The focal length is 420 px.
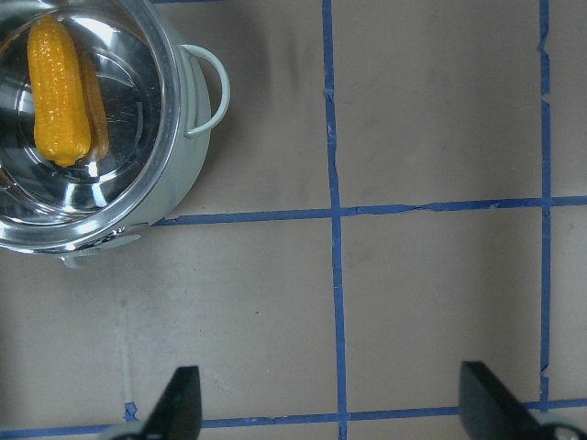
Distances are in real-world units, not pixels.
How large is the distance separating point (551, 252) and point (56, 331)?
22.31 inches

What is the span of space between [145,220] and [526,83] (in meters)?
0.422

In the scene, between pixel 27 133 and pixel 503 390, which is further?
pixel 27 133

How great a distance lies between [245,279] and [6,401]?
31.1 cm

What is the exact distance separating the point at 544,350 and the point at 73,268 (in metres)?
0.543

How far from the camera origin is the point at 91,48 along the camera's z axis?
41.1 cm

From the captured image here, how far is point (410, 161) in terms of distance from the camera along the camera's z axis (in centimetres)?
46.7

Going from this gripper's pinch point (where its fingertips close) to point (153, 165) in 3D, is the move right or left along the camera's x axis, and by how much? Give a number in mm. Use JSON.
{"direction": "left", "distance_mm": 126}

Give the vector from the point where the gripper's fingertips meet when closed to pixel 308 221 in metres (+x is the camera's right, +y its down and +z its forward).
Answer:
(0.000, -0.055, 0.311)

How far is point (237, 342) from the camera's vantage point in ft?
1.576

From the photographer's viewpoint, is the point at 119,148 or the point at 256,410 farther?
the point at 256,410

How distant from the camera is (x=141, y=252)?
18.56 inches

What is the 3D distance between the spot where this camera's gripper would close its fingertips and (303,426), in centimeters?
37.7

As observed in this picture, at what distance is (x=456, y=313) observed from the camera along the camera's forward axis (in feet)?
1.579

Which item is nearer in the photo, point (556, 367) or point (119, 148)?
point (119, 148)

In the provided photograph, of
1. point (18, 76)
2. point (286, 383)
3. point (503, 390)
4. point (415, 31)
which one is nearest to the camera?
point (503, 390)

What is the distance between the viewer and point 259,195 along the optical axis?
46.8 cm

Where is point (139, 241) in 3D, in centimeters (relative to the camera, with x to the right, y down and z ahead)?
(-17.7, 2.7, 47.1)

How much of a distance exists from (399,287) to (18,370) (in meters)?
0.444

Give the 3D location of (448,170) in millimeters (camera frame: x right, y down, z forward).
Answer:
(164, -51, 468)

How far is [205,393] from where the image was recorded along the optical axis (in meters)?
0.485

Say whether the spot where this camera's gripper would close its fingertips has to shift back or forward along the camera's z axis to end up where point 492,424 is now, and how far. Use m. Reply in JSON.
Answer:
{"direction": "back", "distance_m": 0.039}

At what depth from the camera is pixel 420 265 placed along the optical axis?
0.476 m

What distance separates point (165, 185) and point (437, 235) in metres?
0.296

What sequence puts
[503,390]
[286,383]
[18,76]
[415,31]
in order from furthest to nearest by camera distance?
[286,383]
[415,31]
[18,76]
[503,390]

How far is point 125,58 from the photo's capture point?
16.30 inches

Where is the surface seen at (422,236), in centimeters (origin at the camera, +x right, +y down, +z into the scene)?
(13.8, 2.2, 47.4)
